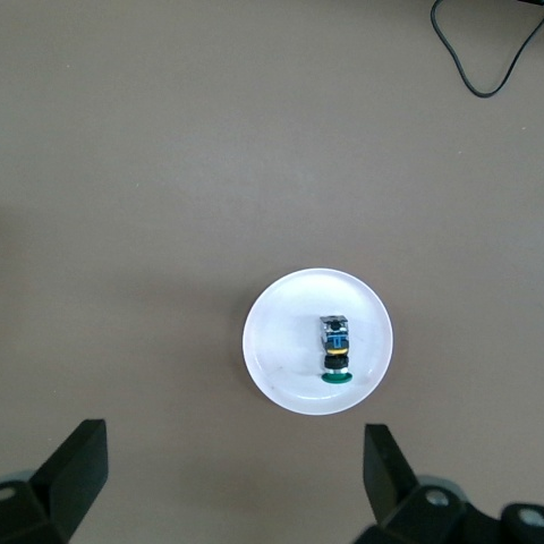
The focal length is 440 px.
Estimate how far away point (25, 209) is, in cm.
54.2
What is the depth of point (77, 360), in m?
0.560
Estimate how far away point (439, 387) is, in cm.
57.0
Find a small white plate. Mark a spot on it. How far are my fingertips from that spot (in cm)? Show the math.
Where the fingertips would meet: pixel (239, 433), depth ≈ 16.4 cm
Small white plate: pixel (283, 351), depth ≈ 55.8 cm
Forward = object depth - fingertip depth = 55.8 - 16.4 = 39.4 cm
Right of the fingertips ≈ 3.1 cm
Down from the fingertips ≈ 3.9 cm
Distance = √(forward² + right² + down²) = √(39.4² + 3.1² + 3.9²) = 39.7 cm
